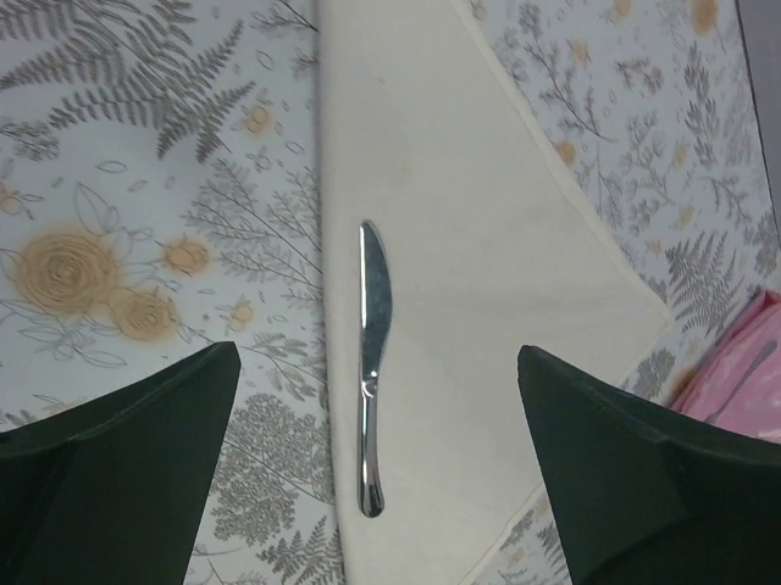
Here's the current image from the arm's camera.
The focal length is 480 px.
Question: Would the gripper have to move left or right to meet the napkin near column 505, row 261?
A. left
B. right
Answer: B. right

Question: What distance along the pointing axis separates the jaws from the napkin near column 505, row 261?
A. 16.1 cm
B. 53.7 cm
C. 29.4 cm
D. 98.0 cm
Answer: A. 16.1 cm

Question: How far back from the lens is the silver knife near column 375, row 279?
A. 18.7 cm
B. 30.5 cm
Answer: B. 30.5 cm

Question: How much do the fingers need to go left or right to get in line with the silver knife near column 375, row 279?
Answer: left: 0.3 cm

